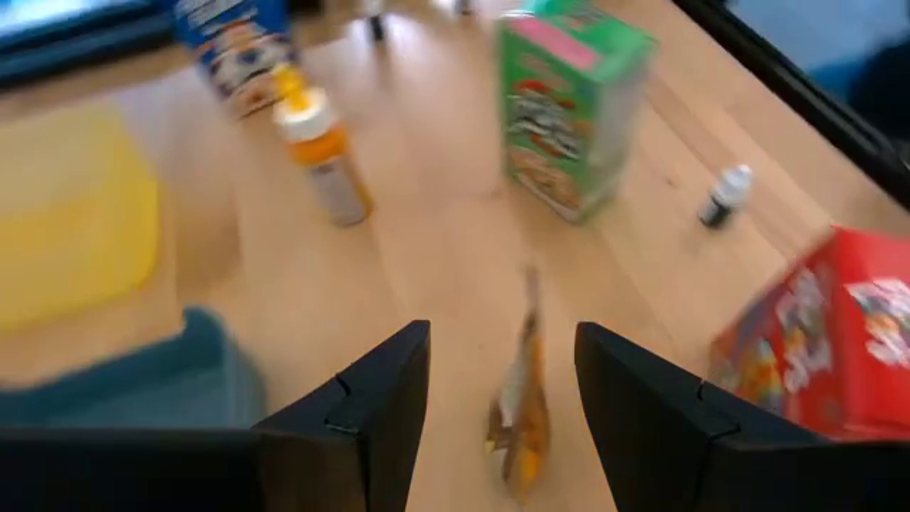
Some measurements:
Q: offset fingertips→the blue tray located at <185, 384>, gripper frame, all three axes
A) left: 175 millimeters / down: 109 millimeters / forward: 136 millimeters
B) right: 175 millimeters / up: 109 millimeters / forward: 136 millimeters
C) right: 175 millimeters / down: 109 millimeters / forward: 136 millimeters
D) left: 175 millimeters / up: 109 millimeters / forward: 136 millimeters
A: A) left: 175 millimeters / down: 109 millimeters / forward: 136 millimeters
Q: Tell me the distance from the camera to the packet located at <232, 30>.
A) 344 millimeters
B) 619 millimeters
A: A) 344 millimeters
Q: Alignment to the packet located at <232, 30>, two components please: lateral and vertical.
A) left: 182 millimeters / up: 101 millimeters
B) right: 182 millimeters / up: 101 millimeters
C) right: 182 millimeters / down: 101 millimeters
D) left: 182 millimeters / down: 101 millimeters
A: A) left: 182 millimeters / up: 101 millimeters
